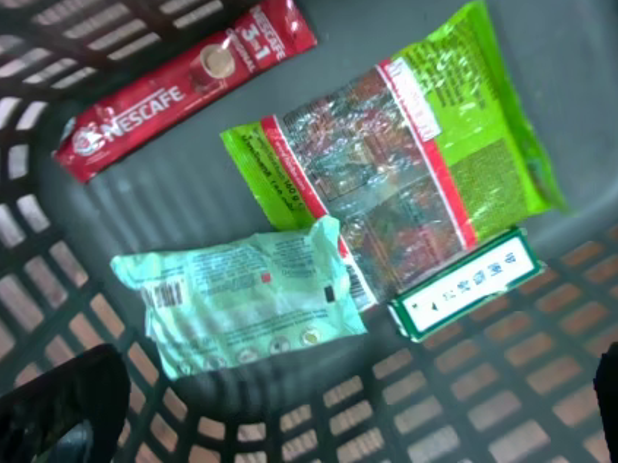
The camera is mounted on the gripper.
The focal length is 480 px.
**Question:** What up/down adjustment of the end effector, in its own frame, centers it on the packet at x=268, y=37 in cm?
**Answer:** up by 3.9 cm

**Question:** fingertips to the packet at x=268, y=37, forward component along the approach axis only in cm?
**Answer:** about 20.5 cm

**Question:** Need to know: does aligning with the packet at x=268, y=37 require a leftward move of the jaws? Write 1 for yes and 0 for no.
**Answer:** 1

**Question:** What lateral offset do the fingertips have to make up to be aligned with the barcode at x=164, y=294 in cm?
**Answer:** left by 11.0 cm

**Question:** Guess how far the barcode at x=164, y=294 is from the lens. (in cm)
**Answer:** about 26.2 cm

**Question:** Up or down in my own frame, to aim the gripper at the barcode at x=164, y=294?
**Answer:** down

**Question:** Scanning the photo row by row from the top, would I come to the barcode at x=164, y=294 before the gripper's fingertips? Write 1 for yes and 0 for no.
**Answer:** 1

